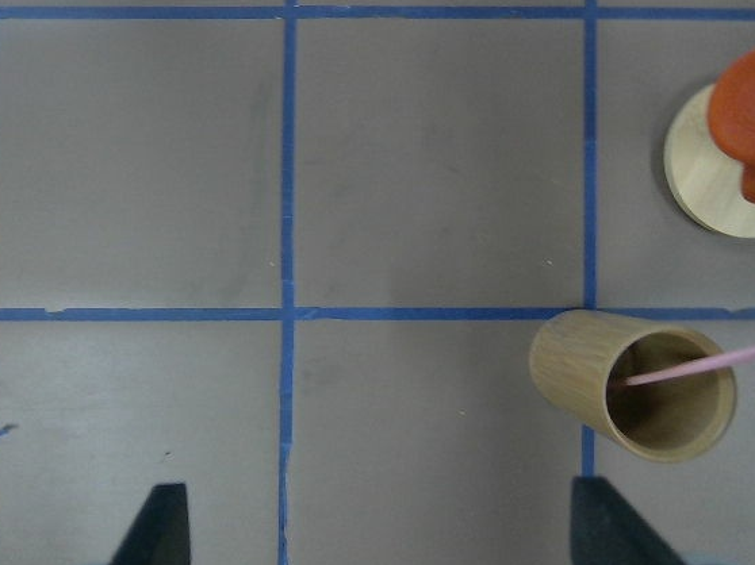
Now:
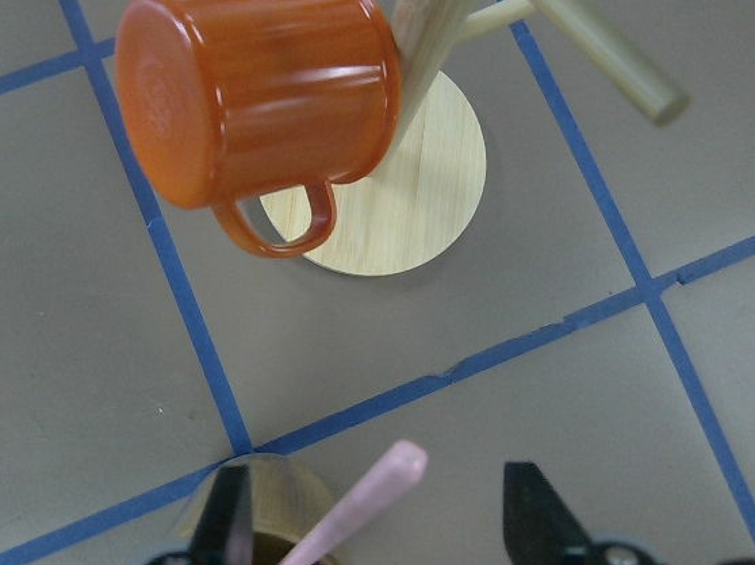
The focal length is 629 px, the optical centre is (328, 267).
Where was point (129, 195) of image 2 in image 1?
[579, 117]
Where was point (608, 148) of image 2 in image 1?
out of view
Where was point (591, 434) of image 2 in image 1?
out of view
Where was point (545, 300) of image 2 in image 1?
out of view
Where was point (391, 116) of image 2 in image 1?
out of view
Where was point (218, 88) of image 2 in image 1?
out of view
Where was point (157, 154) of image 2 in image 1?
[735, 126]
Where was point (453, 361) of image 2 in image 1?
[741, 306]
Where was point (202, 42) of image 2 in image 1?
out of view
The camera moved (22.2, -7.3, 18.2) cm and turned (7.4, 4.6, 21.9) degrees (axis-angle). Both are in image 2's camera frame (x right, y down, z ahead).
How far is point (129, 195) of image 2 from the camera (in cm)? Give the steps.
In image 1: (579, 117)
Lens distortion: small
Without the rotation = (579, 117) rotated by (-7.4, -4.6, -21.9) degrees = (462, 133)
Shift in x = 462 - 129 = 333 px
Pixels from centre = 462 - 328 = 134 px
Depth = (focal length * move right - pixels from centre * move ahead) / shift = (629 * 22.2 - 134 * 18.2) / 333 = (13963.8 - 2438.8) / 333 = 11525 / 333 = 34.6 cm
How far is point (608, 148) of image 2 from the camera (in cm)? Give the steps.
In image 1: out of view, so can't triangulate
Depth ≈ 36.3 cm
